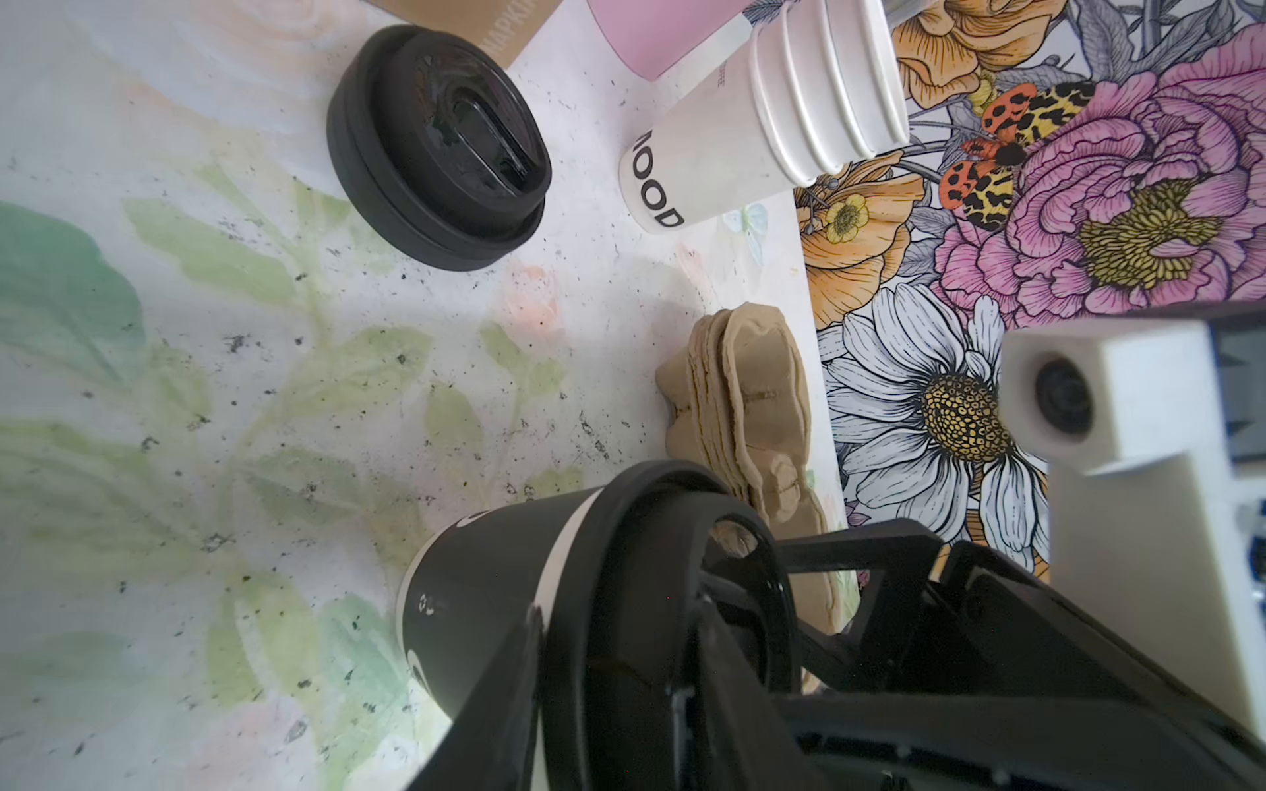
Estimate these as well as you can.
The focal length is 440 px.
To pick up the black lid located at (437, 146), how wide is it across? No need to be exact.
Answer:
Around 85 mm across.
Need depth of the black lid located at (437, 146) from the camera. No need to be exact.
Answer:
Depth: 164 mm.
